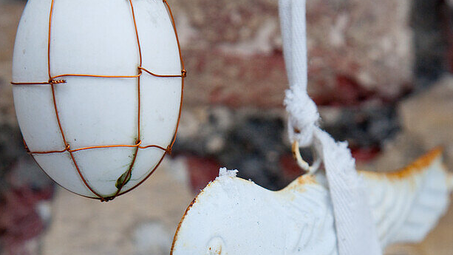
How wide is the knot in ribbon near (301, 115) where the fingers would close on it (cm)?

approx. 0.7 centimeters

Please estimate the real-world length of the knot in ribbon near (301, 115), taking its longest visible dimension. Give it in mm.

approx. 13 millimeters

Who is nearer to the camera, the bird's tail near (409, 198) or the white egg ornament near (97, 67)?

the white egg ornament

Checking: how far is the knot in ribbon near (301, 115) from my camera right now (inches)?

approx. 9.2 inches

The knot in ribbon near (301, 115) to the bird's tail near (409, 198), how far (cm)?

approx. 4.4 centimeters

